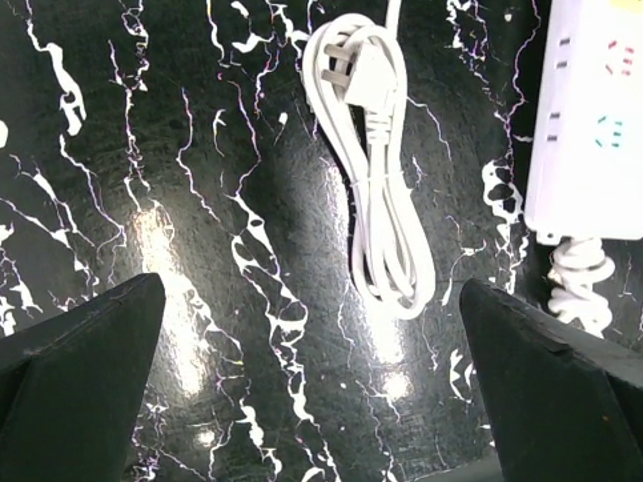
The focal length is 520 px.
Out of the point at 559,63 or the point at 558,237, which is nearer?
the point at 559,63

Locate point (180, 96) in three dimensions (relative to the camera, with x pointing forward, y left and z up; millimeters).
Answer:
(304, 84, 86)

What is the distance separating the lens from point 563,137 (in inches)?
11.65

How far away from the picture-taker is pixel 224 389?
33.5 cm

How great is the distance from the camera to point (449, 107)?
0.325m

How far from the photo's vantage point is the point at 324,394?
343 mm

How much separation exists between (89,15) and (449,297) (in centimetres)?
27.9

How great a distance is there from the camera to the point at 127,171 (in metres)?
0.307

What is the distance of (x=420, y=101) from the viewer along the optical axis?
322 mm

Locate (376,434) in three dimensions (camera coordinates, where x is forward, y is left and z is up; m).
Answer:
(0.352, -0.037, -0.130)

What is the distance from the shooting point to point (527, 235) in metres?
0.344

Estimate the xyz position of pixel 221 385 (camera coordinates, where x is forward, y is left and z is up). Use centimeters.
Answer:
(33.4, 6.4, -9.2)

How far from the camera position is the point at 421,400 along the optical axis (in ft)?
1.157

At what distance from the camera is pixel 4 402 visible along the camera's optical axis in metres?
0.075

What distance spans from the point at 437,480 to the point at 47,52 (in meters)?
0.370

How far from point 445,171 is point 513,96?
0.065 meters

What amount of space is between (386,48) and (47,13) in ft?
0.637

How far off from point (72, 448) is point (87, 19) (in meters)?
0.270

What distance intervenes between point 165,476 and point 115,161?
0.203m

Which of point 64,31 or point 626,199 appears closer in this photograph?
point 64,31
